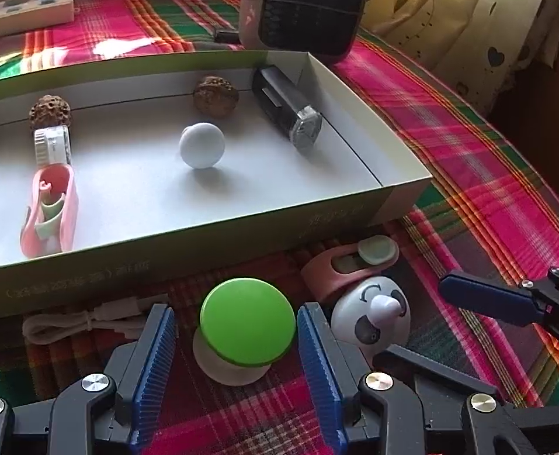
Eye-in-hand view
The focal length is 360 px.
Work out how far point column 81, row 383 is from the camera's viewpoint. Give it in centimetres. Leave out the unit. 7.1
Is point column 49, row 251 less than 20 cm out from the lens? yes
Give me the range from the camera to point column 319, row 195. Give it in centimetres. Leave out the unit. 21.1
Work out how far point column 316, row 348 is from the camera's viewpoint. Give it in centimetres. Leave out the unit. 9.5
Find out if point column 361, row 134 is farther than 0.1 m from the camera yes
